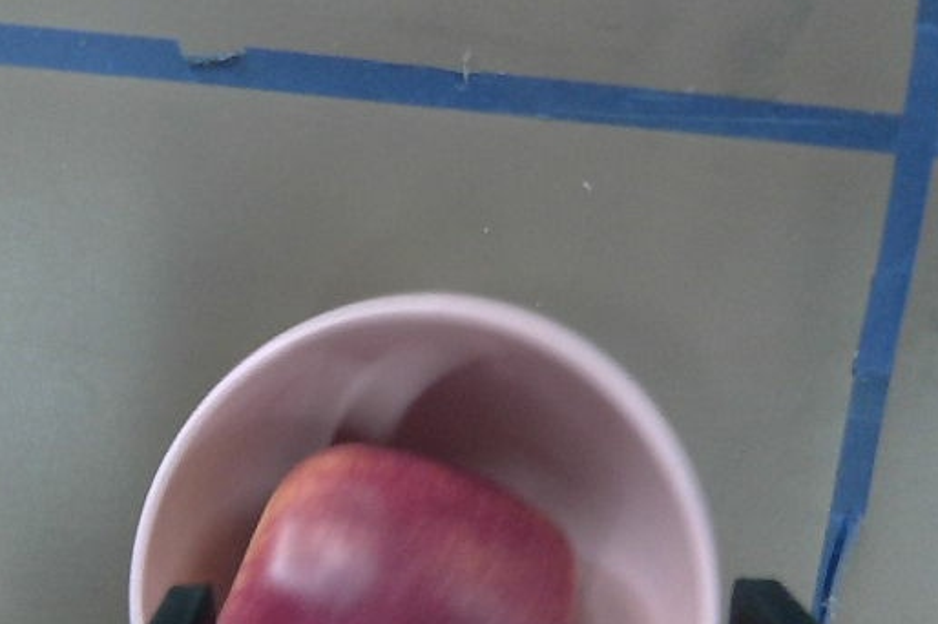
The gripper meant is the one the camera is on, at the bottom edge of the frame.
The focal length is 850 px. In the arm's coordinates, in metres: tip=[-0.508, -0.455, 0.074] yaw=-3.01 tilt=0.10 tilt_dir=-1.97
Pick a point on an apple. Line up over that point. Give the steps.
Apple: pixel (395, 619)
Spot straight below the gripper: (463, 595)
Error right in the picture ≈ -0.014 m
Error up in the picture ≈ -0.004 m
Picture right, in the arm's axes = (cos(yaw), sin(yaw)) = (cos(-3.01), sin(-3.01)) = (-0.991, -0.131)
Picture up, in the arm's axes = (-sin(yaw), cos(yaw)) = (0.131, -0.991)
Move = error right * picture right + error up * picture up = -0.014 * (-0.991, -0.131) + (-0.004) * (0.131, -0.991) = (0.013, 0.006) m
Target = tip + move = (-0.508, -0.455) + (0.013, 0.006) = (-0.495, -0.449) m
Length of the move = sqrt(0.013^2 + 0.006^2) = 0.014 m
Lined up already (within 0.02 m)? 0.014 < 0.02, so yes
